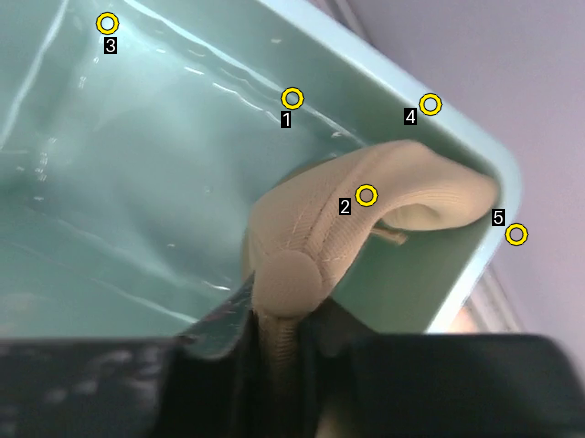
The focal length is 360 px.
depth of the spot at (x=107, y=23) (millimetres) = 244
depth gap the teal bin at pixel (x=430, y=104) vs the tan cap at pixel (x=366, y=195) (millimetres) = 64
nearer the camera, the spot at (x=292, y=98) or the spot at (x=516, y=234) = spot at (x=292, y=98)
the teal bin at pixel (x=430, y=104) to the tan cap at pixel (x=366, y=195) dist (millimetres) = 93
